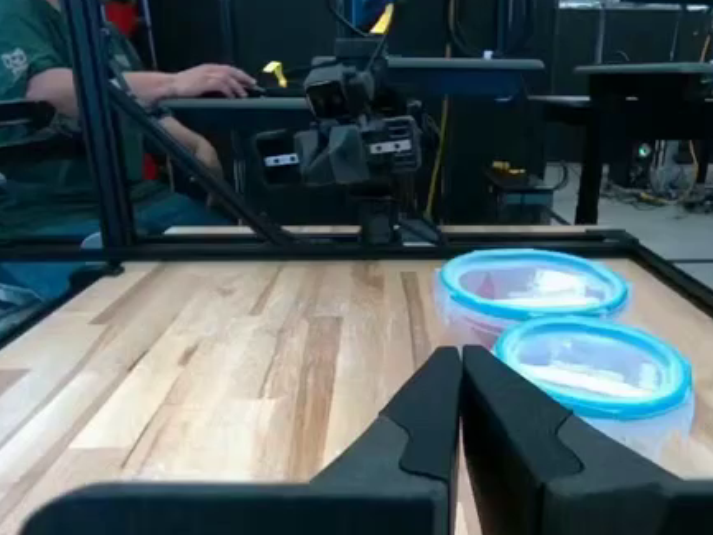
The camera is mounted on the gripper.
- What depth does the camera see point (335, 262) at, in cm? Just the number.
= 75.7
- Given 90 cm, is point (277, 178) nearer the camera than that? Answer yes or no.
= Yes
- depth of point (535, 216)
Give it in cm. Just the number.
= 244.3
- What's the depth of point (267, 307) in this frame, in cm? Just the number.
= 61.4
